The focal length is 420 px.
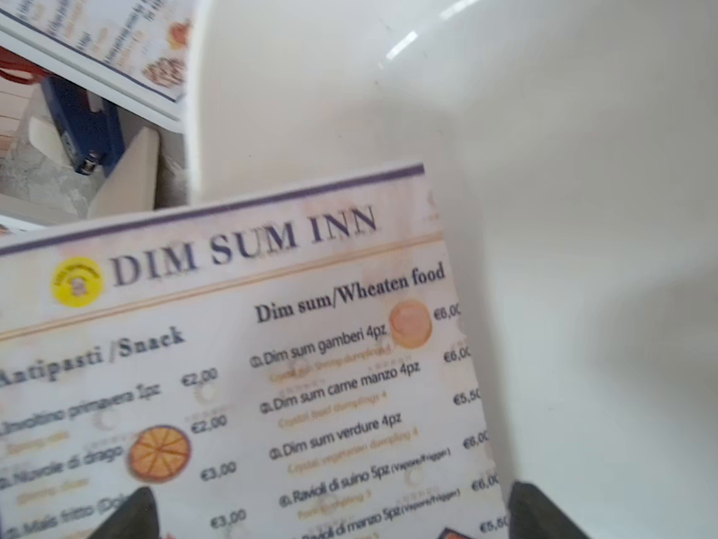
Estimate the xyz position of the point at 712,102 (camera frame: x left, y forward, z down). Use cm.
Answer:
(-8.3, 10.4, -3.7)

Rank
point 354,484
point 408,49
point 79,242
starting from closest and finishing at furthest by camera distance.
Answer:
point 79,242 → point 354,484 → point 408,49

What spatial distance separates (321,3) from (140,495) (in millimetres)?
134

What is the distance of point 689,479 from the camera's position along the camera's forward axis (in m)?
0.112

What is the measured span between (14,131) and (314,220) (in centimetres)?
77.3

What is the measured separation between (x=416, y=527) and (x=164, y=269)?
0.344ft

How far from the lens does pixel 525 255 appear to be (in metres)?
0.135

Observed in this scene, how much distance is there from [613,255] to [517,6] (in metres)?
0.073

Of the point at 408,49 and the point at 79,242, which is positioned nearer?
the point at 79,242

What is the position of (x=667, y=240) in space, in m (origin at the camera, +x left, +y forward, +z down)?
(-0.078, 0.112, -0.007)

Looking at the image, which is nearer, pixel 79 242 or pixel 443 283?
pixel 79 242

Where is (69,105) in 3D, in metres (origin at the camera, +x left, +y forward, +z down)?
(0.235, 0.330, -0.124)

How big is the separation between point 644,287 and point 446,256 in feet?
0.177

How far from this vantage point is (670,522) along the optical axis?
0.115m

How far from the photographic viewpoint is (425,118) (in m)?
0.154

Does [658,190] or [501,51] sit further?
[501,51]

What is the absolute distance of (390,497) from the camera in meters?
0.130

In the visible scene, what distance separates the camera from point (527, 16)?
0.415 feet

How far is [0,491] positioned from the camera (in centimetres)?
10.1

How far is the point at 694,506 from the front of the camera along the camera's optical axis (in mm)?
112

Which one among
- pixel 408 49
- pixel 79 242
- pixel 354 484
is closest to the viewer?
pixel 79 242

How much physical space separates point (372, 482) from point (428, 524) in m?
0.023

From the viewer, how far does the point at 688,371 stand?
0.111 m
